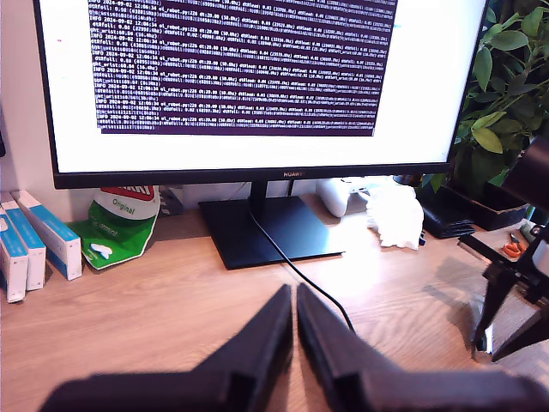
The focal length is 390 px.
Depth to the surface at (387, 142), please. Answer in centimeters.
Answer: Approximately 56cm.
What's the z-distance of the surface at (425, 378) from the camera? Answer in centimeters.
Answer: Approximately 6cm.
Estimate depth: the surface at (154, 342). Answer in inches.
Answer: Approximately 15in.
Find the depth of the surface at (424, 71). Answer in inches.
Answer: Approximately 21in.
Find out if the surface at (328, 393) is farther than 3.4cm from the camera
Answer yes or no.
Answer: Yes.
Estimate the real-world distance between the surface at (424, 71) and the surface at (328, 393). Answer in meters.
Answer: Approximately 0.55m.
